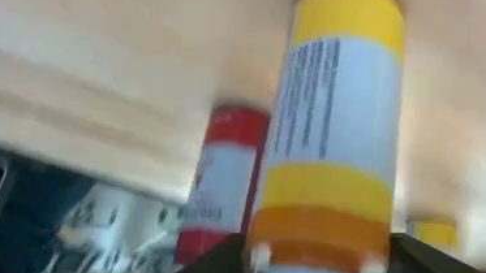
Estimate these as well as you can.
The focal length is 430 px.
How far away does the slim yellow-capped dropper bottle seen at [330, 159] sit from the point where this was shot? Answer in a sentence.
That's 9.8 centimeters.
